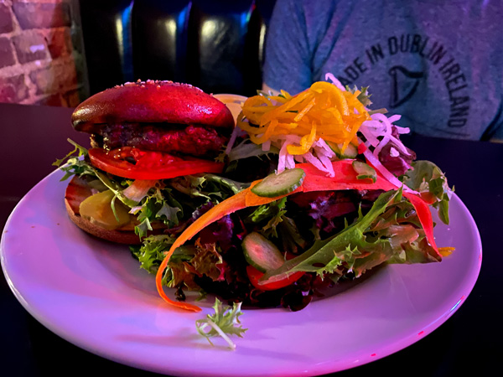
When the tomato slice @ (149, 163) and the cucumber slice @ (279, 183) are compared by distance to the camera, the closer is the cucumber slice.
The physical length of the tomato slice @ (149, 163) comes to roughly 0.086 meters.
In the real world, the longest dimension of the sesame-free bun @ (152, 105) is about 0.097 meters.
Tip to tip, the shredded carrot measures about 0.081 meters.
